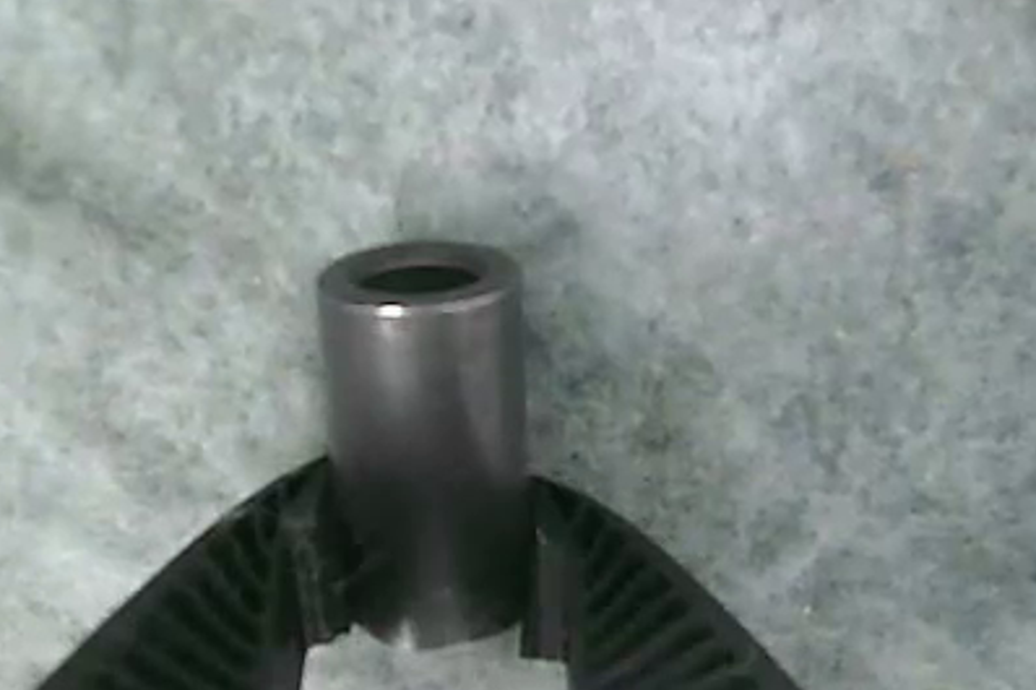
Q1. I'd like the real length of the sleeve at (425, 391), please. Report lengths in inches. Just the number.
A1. 1.5

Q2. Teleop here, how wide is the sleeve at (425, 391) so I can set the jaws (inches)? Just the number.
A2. 0.7

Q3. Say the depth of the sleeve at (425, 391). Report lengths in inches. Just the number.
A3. 4.0

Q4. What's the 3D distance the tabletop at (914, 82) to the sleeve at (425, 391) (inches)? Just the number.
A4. 2.3

